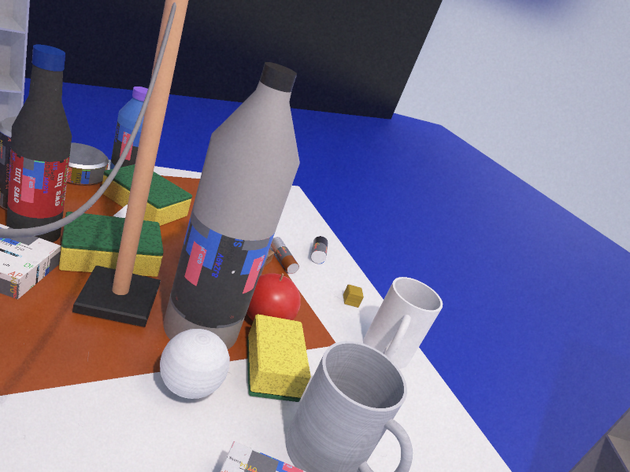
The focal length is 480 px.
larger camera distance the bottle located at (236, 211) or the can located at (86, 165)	can
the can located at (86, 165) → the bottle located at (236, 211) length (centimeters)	40.0
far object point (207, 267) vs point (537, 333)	point (537, 333)
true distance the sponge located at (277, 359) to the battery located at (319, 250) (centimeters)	29.0
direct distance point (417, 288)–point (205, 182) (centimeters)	32.8
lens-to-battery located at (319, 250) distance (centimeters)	77.6
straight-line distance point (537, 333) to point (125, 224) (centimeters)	245.2
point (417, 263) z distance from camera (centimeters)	270.7
